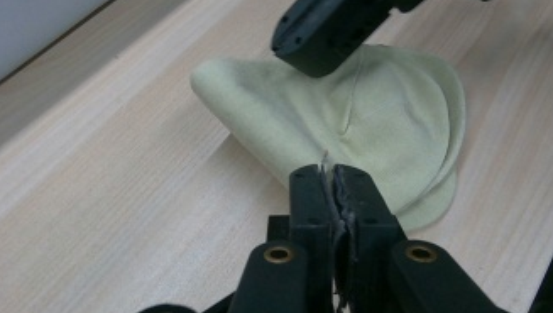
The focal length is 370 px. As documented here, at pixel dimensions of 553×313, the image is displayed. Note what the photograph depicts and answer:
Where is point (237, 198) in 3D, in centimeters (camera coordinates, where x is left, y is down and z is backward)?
(1.6, 1.8, -15.7)

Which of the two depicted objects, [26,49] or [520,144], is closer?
[520,144]

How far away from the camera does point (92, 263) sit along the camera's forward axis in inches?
5.81

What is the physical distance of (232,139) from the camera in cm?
17.0

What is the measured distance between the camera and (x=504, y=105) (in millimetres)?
171

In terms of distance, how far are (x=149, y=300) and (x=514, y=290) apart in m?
0.140

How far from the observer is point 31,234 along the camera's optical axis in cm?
15.4

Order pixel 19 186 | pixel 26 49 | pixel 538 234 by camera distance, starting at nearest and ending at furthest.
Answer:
pixel 538 234 < pixel 19 186 < pixel 26 49

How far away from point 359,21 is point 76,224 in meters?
0.137

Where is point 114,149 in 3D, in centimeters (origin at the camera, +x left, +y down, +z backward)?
(7.3, -0.3, -17.0)

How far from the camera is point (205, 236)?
15.0cm

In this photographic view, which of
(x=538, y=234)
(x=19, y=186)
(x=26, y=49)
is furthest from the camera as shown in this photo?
(x=26, y=49)

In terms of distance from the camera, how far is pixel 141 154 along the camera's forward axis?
16.9 centimetres

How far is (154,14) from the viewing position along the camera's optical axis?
8.19 inches

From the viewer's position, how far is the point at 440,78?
0.570ft

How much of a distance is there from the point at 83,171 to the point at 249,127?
0.292 feet

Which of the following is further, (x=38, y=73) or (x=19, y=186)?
(x=38, y=73)

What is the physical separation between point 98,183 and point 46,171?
0.025m

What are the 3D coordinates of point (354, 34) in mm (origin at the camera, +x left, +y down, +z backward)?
(-28, -43, -131)

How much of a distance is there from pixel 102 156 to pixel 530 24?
0.230 meters

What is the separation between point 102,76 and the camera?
0.190 m

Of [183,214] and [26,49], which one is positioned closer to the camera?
[183,214]

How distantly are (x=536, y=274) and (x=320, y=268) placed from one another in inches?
4.62
